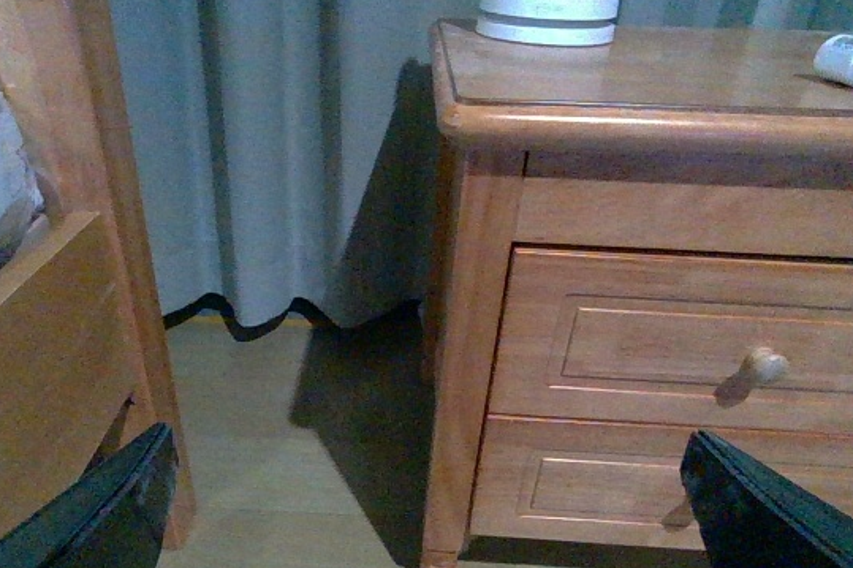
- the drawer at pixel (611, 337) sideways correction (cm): 16.5 to the right
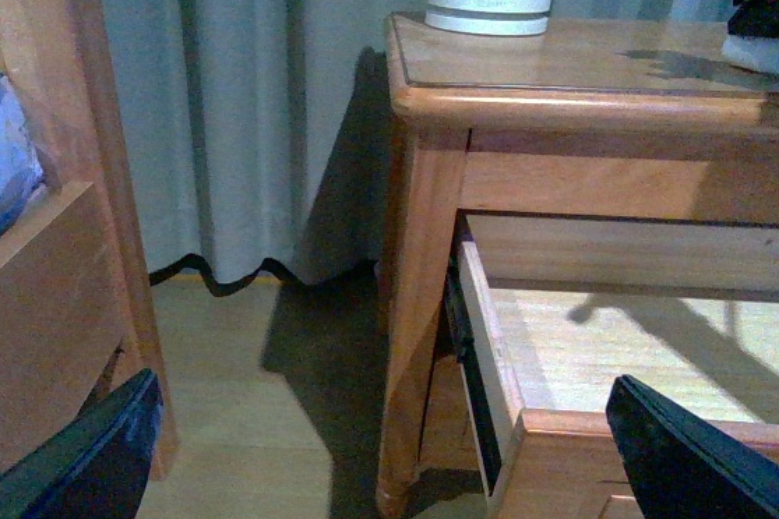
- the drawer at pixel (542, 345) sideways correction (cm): 14.1 to the right
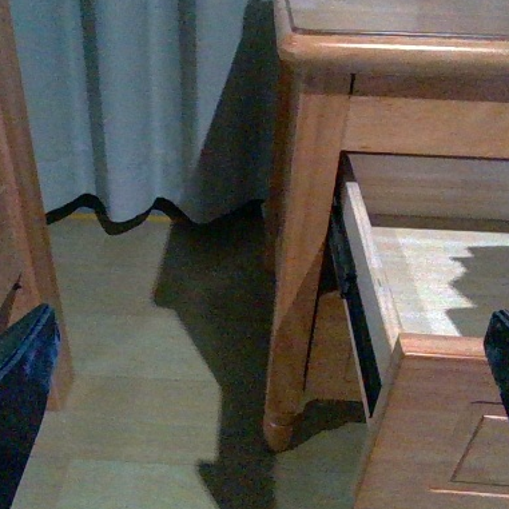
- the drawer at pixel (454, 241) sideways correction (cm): 18.4 to the right
